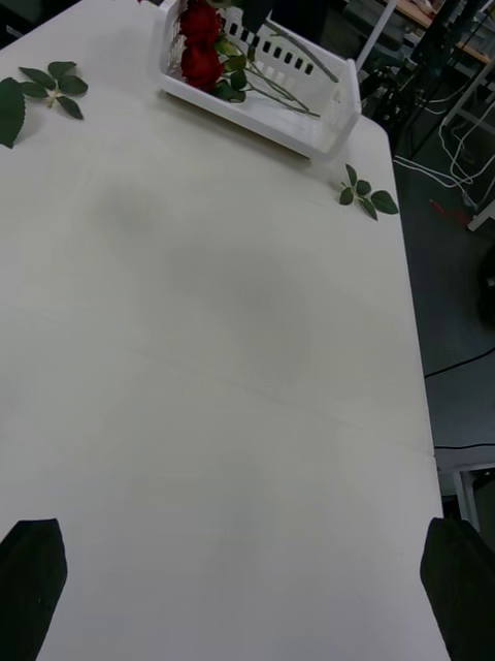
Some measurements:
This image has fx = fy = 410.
### Compared with the spot at pixel x=152, y=133, is the spot at pixel x=367, y=539 farther from the camera?
no

### Is the spot at pixel x=142, y=387 nearer the camera than the spot at pixel x=442, y=324 is?
yes

### In this picture, how far from the camera is the spot at pixel x=230, y=631?
12.1 inches, roughly.

### Which has the larger distance to the camera, the spot at pixel x=165, y=508 or the spot at pixel x=65, y=93?
Farther: the spot at pixel x=65, y=93

### What is the direct line distance between the spot at pixel x=152, y=133 and the spot at pixel x=230, y=631?
About 25.3 inches, straight-line.

